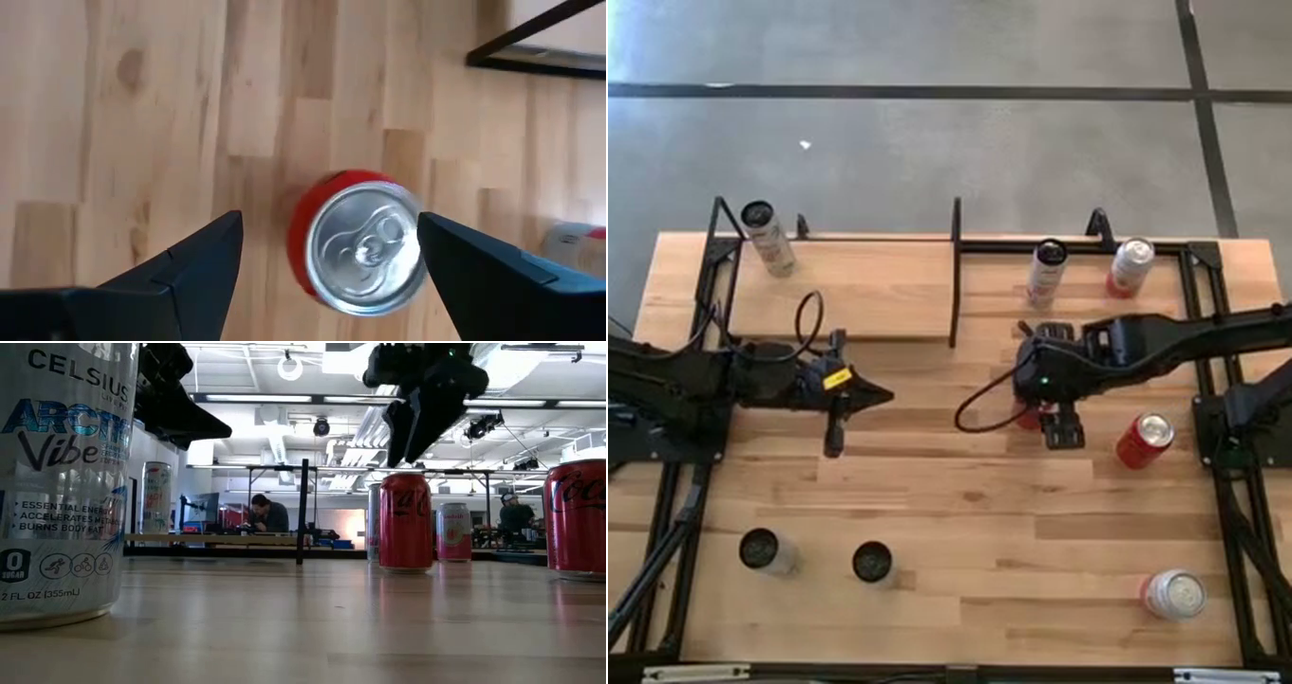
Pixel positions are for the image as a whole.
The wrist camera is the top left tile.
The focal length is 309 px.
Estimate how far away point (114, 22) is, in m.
0.224
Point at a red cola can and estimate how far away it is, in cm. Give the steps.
Location: (360, 244)
Endpoints: (346, 171), (363, 316)
Span in pixels = sqrt((363 - 346)^2 + (316 - 171)^2) = 146 px
Actual span: about 6.0 cm
Distance from the camera = focal length * actual span / span in pixels = 309 * 6.0 / 146 = 12.7 cm
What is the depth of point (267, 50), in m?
0.241
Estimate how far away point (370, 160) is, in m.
0.251
